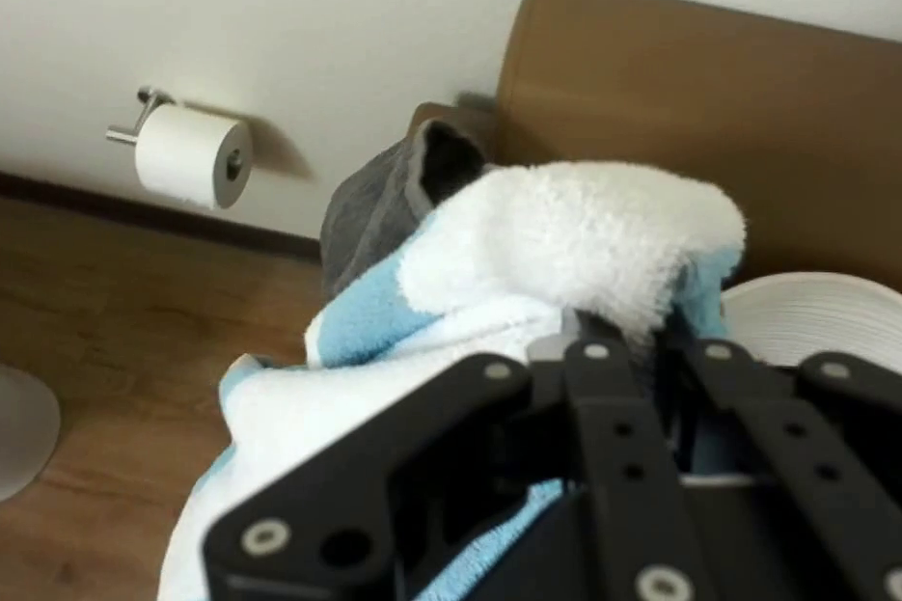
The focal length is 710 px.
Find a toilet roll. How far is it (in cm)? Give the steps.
Pixel: (184, 157)
Opposite edges: (182, 199), (204, 113)
Size in the image = sqrt((204 - 182)^2 + (199 - 113)^2) = 89 px
Physical size: about 11.6 cm
Distance from the camera = focal length * physical size / size in the image = 710 * 11.6 / 89 = 92.5 cm
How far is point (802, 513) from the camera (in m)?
0.08
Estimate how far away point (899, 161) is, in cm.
56.4
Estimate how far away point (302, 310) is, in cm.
137.3
